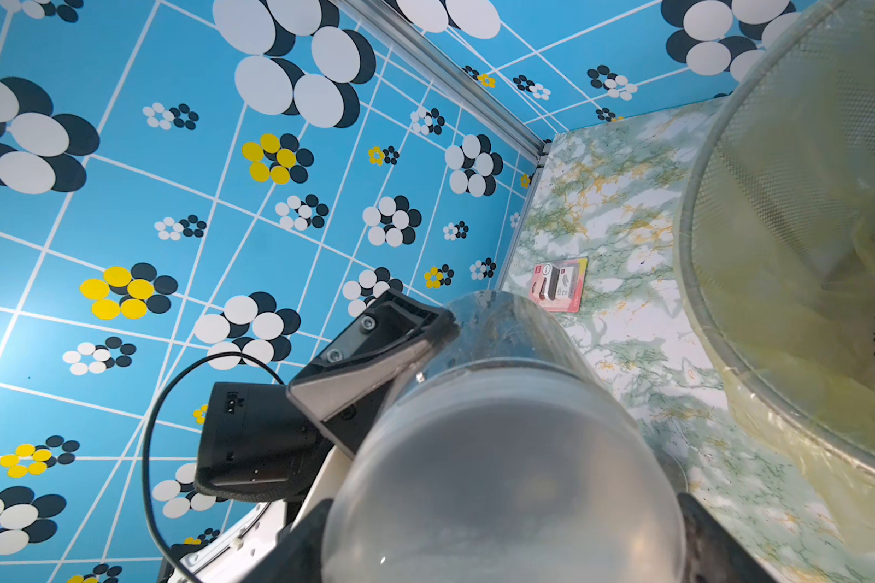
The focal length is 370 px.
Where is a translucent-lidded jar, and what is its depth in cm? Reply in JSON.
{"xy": [444, 553], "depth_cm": 8.0}
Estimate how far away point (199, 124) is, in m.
0.56
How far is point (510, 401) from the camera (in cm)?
7.8
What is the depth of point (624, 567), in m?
0.08
